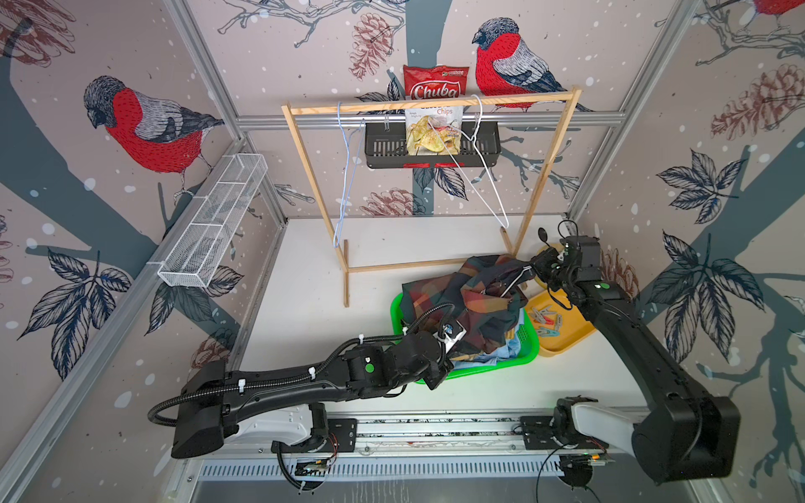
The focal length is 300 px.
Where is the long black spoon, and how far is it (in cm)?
(542, 233), 107.3 cm
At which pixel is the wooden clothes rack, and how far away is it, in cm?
(509, 256), 96.6 cm
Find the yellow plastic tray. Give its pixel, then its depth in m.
(558, 327), 0.924 m
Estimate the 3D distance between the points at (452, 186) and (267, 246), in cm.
76.4
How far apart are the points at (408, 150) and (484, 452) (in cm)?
82.2
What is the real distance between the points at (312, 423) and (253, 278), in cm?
65.0
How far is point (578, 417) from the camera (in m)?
0.635
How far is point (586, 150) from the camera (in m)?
1.091
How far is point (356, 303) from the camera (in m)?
1.000
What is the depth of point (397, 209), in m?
1.258
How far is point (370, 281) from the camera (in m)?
1.053
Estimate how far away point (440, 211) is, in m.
1.276
